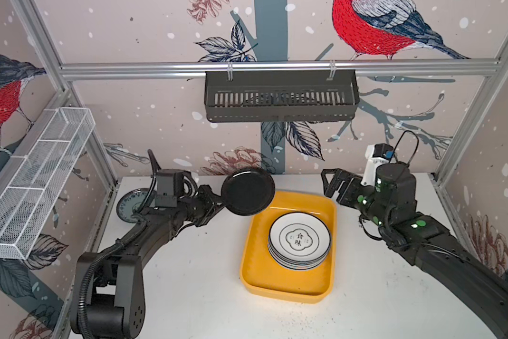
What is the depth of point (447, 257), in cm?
53.2
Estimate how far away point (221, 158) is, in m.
1.213
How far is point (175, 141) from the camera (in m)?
1.158
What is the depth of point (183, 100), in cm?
102.2
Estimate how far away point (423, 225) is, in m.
0.589
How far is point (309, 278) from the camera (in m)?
0.959
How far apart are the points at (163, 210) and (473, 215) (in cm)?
95.0
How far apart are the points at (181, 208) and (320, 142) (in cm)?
58.5
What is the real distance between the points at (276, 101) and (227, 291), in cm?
58.5
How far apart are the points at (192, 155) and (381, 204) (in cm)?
75.2
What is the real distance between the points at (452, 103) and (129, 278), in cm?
103.1
